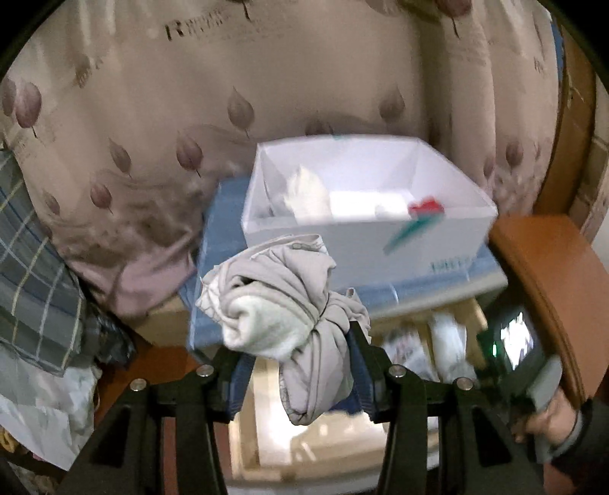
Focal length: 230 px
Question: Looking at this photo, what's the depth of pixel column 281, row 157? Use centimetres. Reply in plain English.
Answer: Along the camera's viewing axis, pixel column 281, row 157 is 35.9 centimetres out.

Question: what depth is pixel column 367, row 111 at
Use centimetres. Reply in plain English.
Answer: The distance between the lens and pixel column 367, row 111 is 36.3 centimetres.

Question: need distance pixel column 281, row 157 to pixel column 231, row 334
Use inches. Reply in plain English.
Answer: A string stretched from pixel column 281, row 157 to pixel column 231, row 334 would measure 13.4 inches.

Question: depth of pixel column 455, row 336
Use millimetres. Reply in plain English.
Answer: In camera coordinates, pixel column 455, row 336 has a depth of 297 millimetres.

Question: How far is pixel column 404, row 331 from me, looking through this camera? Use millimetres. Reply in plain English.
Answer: The range from the camera to pixel column 404, row 331 is 332 millimetres.

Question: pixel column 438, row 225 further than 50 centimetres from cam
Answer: no

